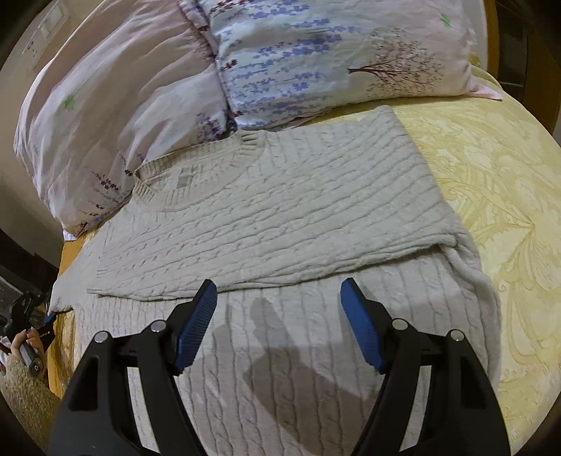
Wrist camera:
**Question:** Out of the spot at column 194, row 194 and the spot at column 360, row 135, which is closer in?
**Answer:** the spot at column 360, row 135

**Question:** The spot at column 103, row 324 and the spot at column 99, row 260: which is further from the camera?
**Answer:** the spot at column 99, row 260

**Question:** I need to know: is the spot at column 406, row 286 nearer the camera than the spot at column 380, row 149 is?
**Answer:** yes

